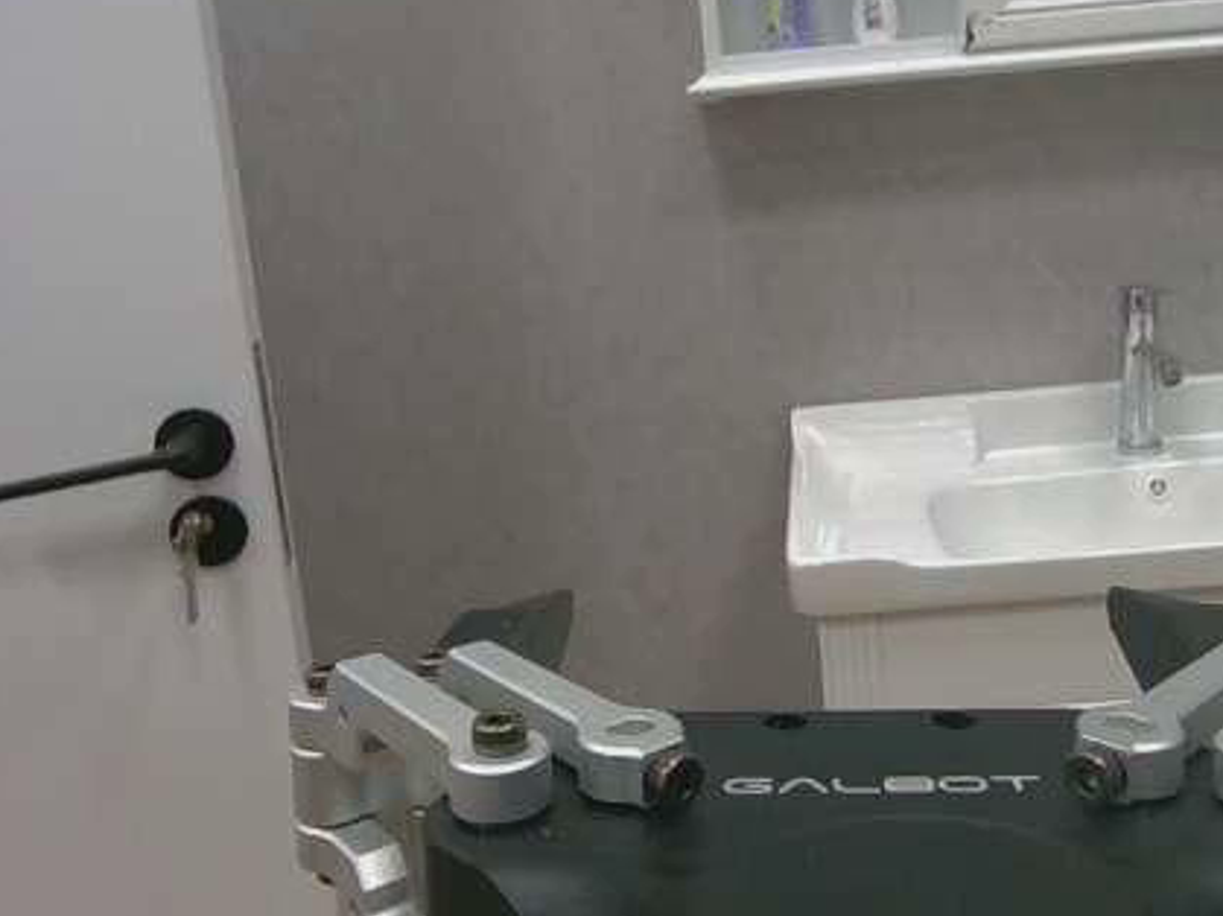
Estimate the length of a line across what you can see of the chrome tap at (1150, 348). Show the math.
True size ≈ 18.7 cm
Endpoints: (1146, 454), (1153, 291)
Size in the image = √((1153 − 1146)² + (454 − 291)²) = 163 px
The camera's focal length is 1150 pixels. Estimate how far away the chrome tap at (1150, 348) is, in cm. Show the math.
Depth = focal length × true size / size in the image = 1150 × 18.7 / 163 = 131.9 cm
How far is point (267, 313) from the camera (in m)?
1.244
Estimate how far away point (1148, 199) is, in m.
1.329
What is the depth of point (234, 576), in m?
0.840
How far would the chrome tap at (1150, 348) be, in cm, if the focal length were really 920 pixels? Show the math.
Depth = focal length × true size / size in the image = 920 × 18.7 / 163 = 105.5 cm
